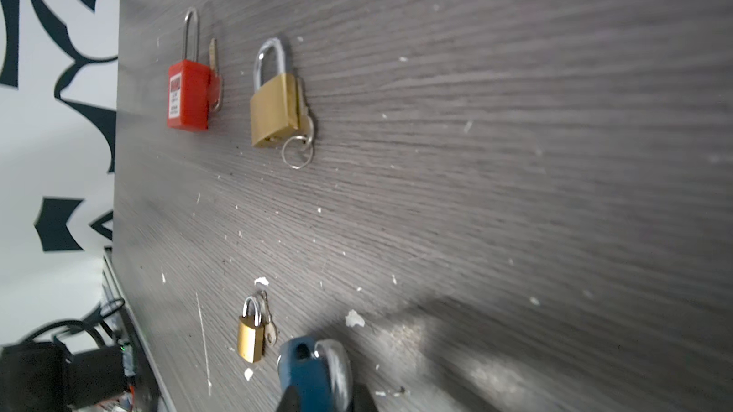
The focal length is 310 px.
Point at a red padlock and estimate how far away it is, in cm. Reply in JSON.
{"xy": [196, 79], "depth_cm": 23.3}
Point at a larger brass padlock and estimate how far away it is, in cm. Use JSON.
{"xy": [278, 106], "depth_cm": 15.6}
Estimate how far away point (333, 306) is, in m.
0.14
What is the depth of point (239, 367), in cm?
20.8
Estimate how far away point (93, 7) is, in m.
0.53
